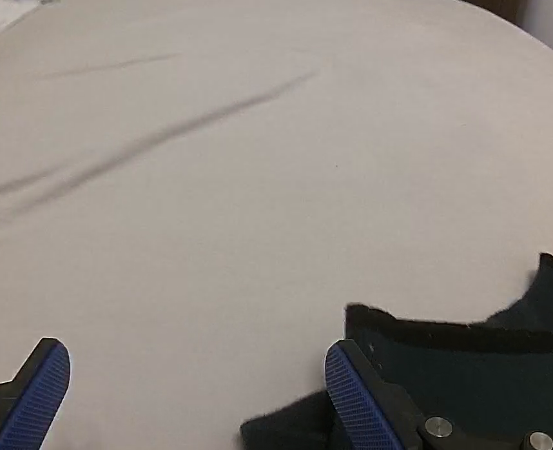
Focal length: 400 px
Q: Where in the image can you see the pale grey bed sheet? Answer in JSON.
A: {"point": [209, 145]}
Q: What's the length of the vector from the surface at [3, 148] to the surface at [494, 218] in centimetres? Answer in JSON.
A: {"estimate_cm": 47.3}
Q: Ranking the surface at [318, 170] and the surface at [242, 397] by distance from the camera, which comes out farther? Answer in JSON.
A: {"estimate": "surface at [318, 170]"}
